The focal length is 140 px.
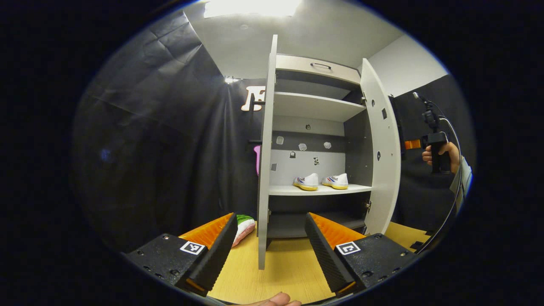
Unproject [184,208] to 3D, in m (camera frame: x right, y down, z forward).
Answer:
(-0.496, 0.349, 0.596)

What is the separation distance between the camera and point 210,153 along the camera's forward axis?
93.6cm

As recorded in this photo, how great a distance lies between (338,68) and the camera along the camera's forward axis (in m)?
0.52

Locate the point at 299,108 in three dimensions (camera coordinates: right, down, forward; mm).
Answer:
(149, -276, 667)

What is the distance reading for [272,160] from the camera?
0.76 meters

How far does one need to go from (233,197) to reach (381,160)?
1024mm

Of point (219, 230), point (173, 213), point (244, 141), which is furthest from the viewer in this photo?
point (244, 141)

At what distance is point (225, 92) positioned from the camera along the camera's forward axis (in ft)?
3.58

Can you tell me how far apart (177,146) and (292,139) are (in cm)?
63.6

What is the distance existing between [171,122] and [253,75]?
3.332 feet

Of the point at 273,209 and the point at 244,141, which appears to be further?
the point at 244,141

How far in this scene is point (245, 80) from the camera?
3.695 ft

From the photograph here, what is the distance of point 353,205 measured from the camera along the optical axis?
1.896ft

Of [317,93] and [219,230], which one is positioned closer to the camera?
[219,230]

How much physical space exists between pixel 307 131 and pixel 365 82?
48.5cm

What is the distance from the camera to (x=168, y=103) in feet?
1.44

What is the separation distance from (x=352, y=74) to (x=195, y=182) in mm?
1212

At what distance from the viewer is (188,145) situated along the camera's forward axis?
0.67 meters

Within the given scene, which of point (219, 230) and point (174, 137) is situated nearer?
point (219, 230)

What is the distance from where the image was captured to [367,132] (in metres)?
0.53

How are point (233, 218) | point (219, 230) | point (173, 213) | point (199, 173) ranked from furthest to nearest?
point (199, 173), point (173, 213), point (233, 218), point (219, 230)

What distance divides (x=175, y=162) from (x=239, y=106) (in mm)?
778

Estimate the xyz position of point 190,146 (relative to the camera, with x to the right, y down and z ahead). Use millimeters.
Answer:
(-478, -53, 699)
